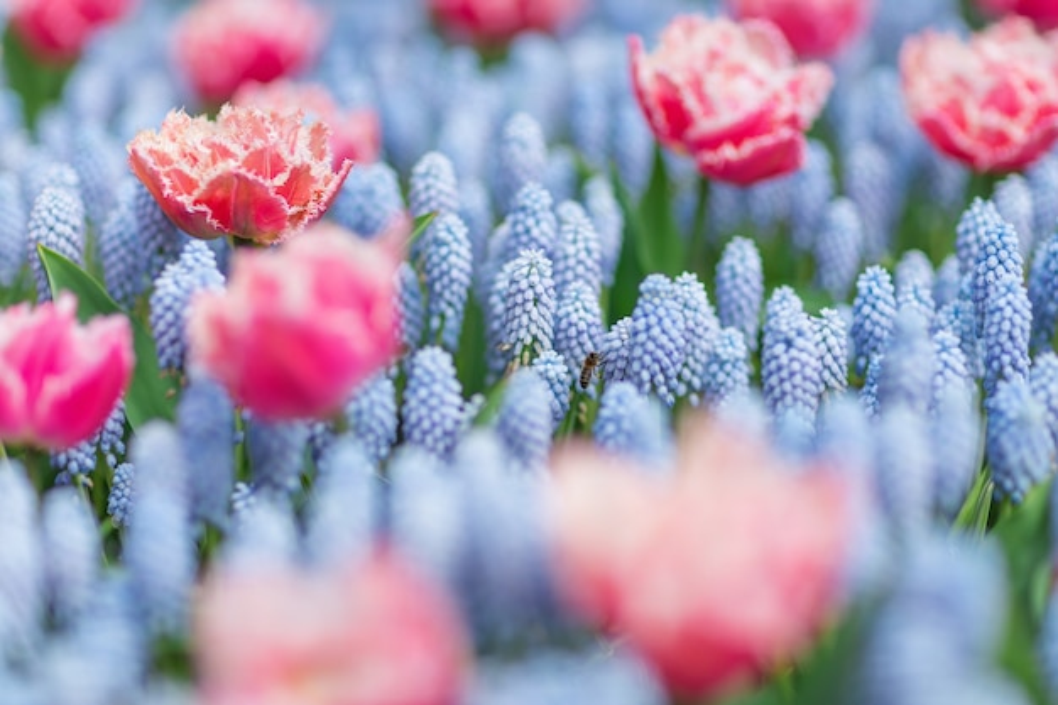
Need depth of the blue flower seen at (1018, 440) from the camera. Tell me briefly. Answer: Along the camera's viewing axis, the blue flower seen at (1018, 440) is 33.1 inches out.
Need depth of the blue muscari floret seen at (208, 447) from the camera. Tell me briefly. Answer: Along the camera's viewing axis, the blue muscari floret seen at (208, 447) is 32.8 inches out.
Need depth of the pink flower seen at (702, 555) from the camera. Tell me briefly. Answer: Along the camera's viewing axis, the pink flower seen at (702, 555) is 26.1 inches out.
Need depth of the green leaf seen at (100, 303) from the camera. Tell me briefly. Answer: Along the camera's viewing axis, the green leaf seen at (100, 303) is 38.4 inches out.
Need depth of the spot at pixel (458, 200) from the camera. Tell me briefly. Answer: Along the camera's viewing axis, the spot at pixel (458, 200) is 42.3 inches out.
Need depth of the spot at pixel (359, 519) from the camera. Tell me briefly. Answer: Along the camera's viewing axis, the spot at pixel (359, 519) is 29.9 inches out.
